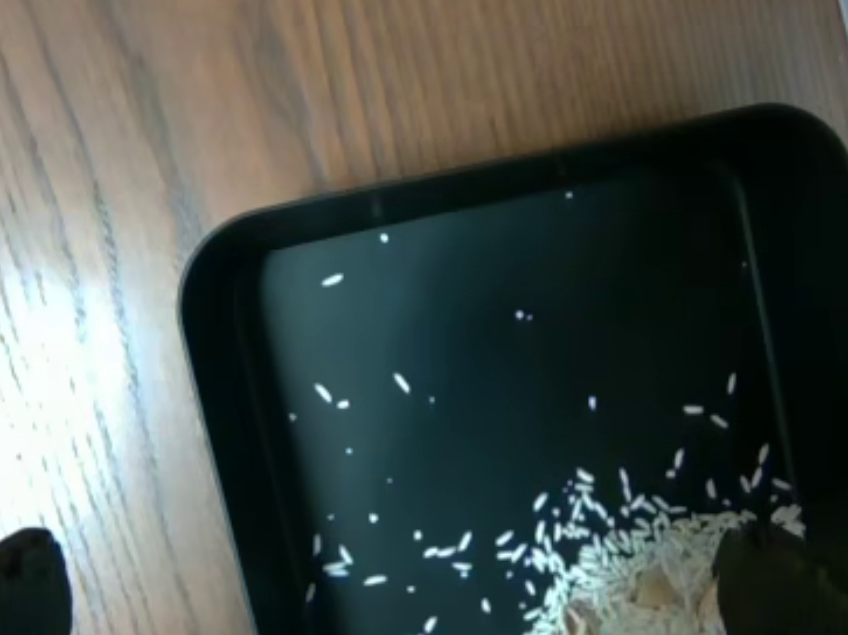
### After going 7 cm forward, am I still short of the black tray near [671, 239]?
Yes

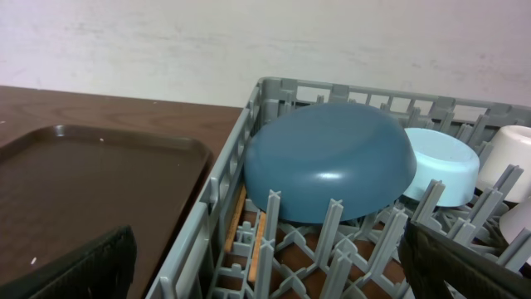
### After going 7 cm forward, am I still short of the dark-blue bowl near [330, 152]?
Yes

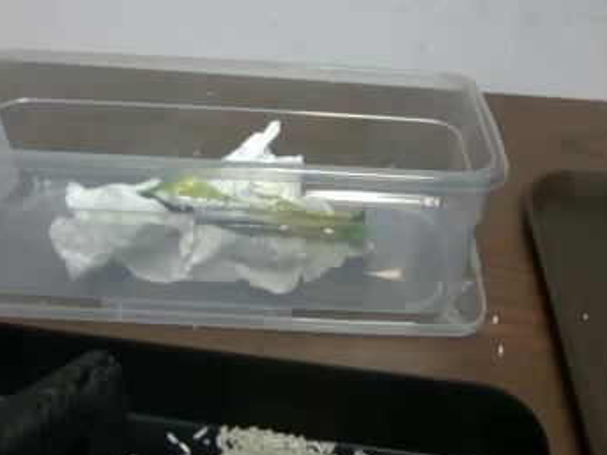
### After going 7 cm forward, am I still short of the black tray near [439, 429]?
Yes

